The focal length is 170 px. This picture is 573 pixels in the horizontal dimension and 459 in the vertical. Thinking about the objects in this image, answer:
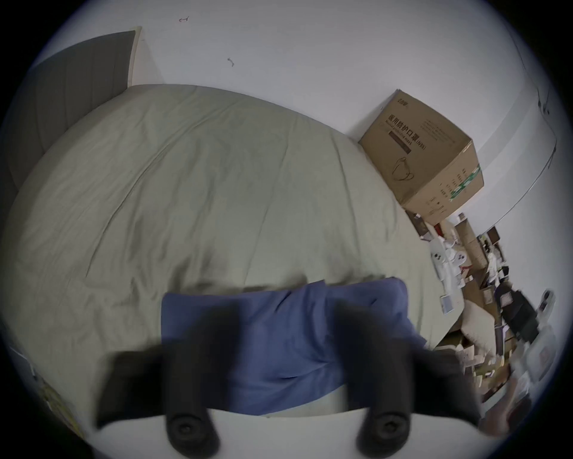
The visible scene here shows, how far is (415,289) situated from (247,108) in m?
0.882

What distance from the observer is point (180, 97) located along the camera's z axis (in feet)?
1.477

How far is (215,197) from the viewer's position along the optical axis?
27.1 centimetres

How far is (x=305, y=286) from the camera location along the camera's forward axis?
22.5cm

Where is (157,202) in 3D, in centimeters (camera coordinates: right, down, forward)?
(-20.7, -4.5, 21.8)

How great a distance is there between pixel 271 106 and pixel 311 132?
10.36 inches

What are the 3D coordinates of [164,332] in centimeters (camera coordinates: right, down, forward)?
(-13.3, 11.1, 13.0)

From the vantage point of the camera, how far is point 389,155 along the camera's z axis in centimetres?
76.7

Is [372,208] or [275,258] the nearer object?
[275,258]

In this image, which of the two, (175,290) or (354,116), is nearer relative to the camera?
(175,290)

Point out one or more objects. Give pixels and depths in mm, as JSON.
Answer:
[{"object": "shirt", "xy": [285, 341], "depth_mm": 179}]

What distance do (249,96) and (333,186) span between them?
27.57 inches

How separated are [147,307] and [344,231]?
1.257 ft

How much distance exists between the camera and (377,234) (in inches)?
16.87

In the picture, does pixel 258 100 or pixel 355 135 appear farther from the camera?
pixel 355 135

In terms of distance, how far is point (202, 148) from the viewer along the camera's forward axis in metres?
0.326

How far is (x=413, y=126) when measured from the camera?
24.12 inches

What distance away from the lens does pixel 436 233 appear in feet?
2.633
